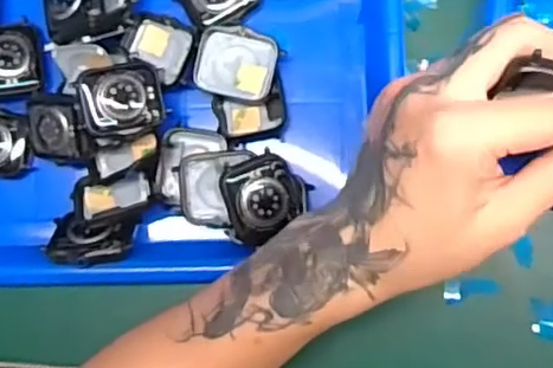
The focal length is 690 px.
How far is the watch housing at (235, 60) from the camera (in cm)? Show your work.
Edges: (194, 64), (277, 64)
True size ≈ 4.5 cm
Apparent size = 277 - 194 = 83 px
Distance from the camera = focal length × true size / apparent size = 690 × 4.5 / 83 = 37.4 cm
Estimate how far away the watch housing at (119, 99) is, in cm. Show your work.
Edges: (77, 99), (163, 99)
True size ≈ 4.6 cm
Apparent size = 163 - 77 = 86 px
Distance from the camera = focal length × true size / apparent size = 690 × 4.6 / 86 = 36.9 cm
